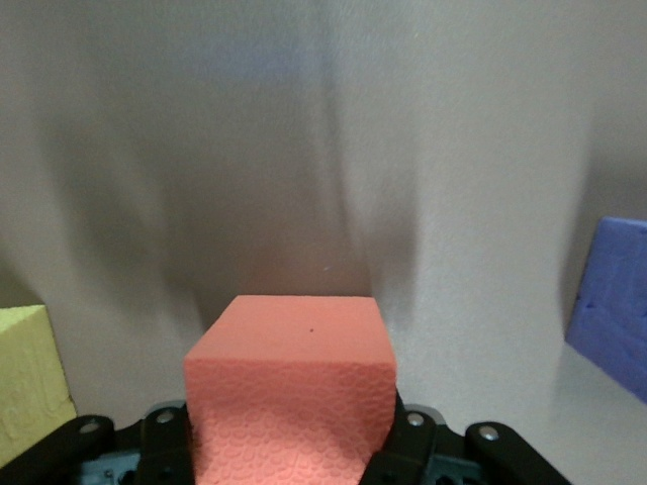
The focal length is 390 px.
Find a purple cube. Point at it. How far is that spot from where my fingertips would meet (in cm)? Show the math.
Where the fingertips would meet: pixel (302, 394), depth ≈ 16.4 cm
Purple cube: pixel (611, 303), depth ≈ 15.1 cm
Ahead = object depth - fingertip depth = 15.1 - 16.4 = -1.3 cm
Right of the fingertips ≈ 12.1 cm
Down from the fingertips ≈ -4.0 cm
Distance = √(ahead² + right² + down²) = √((-1.3)² + 12.1² + (-4.0)²) = 12.8 cm
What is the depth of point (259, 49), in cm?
14.3
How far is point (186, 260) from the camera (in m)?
0.163
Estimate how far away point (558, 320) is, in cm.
17.2
